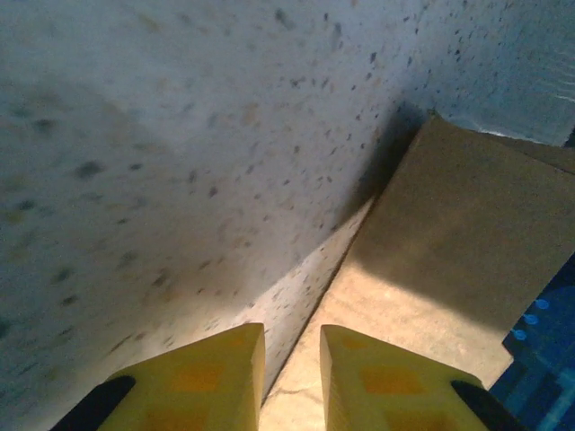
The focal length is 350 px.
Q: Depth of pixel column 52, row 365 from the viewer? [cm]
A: Approx. 6.4 centimeters.
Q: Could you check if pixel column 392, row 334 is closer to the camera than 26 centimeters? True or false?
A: True.
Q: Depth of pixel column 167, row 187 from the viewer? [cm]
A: Approx. 6.2 centimeters.
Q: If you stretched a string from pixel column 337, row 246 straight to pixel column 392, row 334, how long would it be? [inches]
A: Approx. 1.4 inches.
